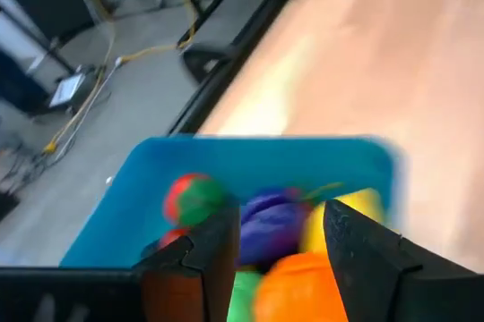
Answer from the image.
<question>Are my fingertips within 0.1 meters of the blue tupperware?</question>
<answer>yes</answer>
